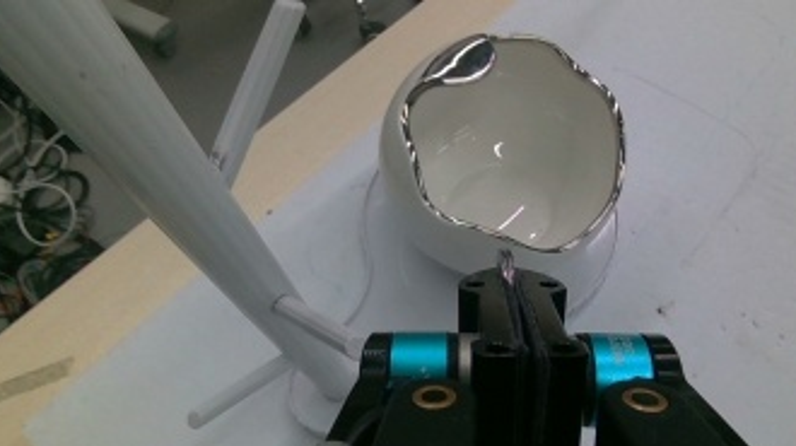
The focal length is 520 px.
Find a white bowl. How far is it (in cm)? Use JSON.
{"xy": [502, 141], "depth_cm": 32.9}
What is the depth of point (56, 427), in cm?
28.9
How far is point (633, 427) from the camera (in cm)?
6.6
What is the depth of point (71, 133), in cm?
9.9
